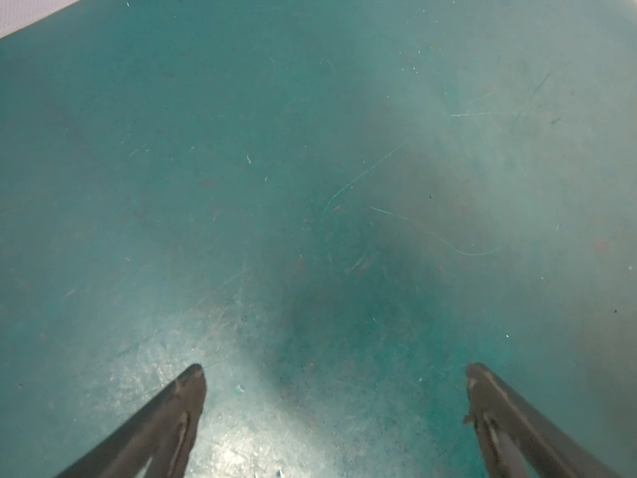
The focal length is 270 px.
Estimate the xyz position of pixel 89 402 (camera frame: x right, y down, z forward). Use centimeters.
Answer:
(-12.2, 8.2, 15.4)

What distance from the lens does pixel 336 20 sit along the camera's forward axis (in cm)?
22.6

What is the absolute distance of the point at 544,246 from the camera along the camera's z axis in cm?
20.4

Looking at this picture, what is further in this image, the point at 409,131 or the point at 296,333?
the point at 409,131

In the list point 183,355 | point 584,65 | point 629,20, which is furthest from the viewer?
point 629,20

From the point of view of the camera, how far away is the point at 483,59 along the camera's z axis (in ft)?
0.776

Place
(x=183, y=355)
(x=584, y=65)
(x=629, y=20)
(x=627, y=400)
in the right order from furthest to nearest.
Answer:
(x=629, y=20)
(x=584, y=65)
(x=627, y=400)
(x=183, y=355)

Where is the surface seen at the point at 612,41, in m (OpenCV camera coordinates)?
(0.319, -0.200, 0.263)

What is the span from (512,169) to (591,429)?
18.7 cm

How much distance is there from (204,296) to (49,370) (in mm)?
82

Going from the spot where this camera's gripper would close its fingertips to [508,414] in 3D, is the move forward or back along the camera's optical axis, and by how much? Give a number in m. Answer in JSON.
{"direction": "back", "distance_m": 0.023}

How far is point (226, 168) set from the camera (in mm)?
188

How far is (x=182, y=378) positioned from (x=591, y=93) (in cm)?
39.1

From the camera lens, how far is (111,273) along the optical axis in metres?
0.168

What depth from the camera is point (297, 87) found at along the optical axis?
0.208 metres

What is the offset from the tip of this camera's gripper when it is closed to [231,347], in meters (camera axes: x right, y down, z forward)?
(-0.057, 0.012, 0.071)

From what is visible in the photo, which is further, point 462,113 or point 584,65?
point 584,65

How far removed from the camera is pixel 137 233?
0.174 meters

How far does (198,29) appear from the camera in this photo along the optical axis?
208 mm

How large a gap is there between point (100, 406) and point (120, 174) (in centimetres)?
12.6

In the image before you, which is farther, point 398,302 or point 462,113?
point 462,113

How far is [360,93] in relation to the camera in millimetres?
213

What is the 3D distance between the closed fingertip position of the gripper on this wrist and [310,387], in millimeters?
80

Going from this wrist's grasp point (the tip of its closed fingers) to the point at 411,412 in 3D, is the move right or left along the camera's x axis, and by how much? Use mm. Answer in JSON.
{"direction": "right", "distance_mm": 54}

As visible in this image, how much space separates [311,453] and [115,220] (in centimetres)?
17.7

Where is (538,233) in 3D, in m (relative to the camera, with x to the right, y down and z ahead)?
(0.180, -0.004, 0.205)

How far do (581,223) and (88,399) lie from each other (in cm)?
36.4
